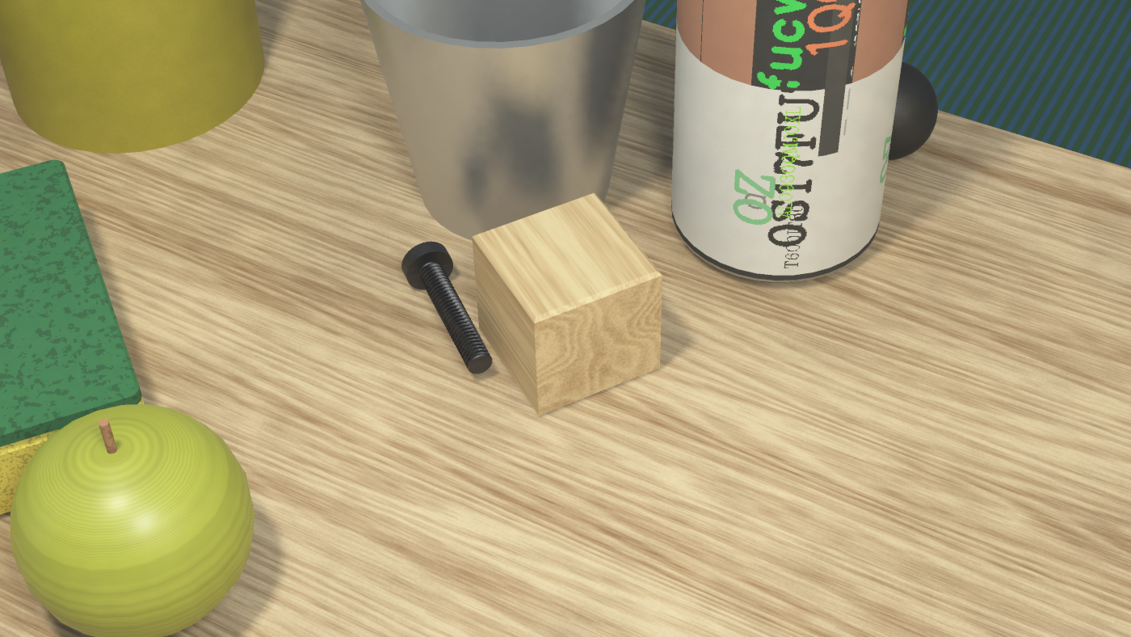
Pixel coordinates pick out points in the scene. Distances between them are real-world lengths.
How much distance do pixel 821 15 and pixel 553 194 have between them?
11.2 centimetres

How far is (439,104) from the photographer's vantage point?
0.519 m

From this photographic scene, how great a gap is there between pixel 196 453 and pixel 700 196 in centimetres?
17.8

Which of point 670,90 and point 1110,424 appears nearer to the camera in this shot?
point 1110,424

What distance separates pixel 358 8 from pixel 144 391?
0.647 feet

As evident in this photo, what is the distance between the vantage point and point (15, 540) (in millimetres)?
437

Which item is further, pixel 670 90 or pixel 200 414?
pixel 670 90

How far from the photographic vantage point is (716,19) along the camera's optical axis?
488 mm

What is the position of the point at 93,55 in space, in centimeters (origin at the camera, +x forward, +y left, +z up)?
(57.3, 15.2, 8.5)

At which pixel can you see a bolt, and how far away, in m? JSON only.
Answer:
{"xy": [433, 277], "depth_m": 0.539}

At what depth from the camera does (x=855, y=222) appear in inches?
21.18

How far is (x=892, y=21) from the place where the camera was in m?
0.490

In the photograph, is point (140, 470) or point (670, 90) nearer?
point (140, 470)

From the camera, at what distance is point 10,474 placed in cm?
48.1

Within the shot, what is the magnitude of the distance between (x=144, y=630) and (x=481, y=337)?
0.145m

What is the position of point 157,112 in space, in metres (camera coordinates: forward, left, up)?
(0.593, 0.136, 0.069)

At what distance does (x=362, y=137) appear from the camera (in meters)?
0.605

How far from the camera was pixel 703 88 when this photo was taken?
0.508 metres
